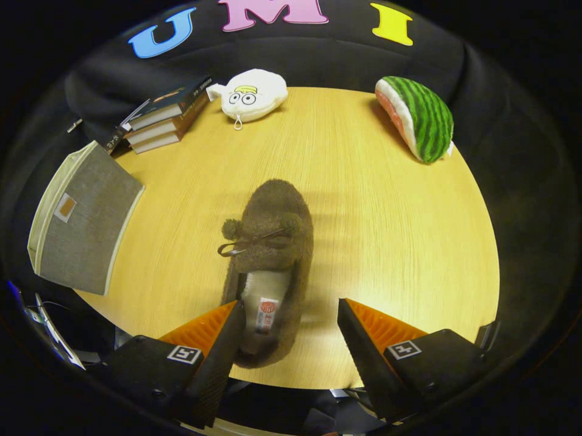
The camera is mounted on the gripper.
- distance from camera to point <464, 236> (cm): 23.0
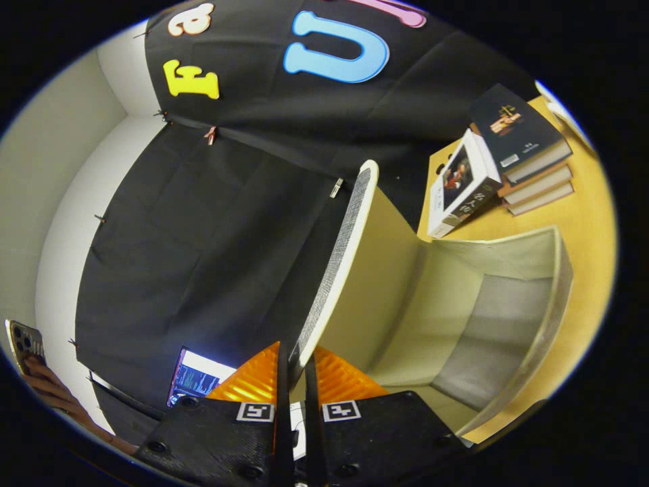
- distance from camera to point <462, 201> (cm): 37.8
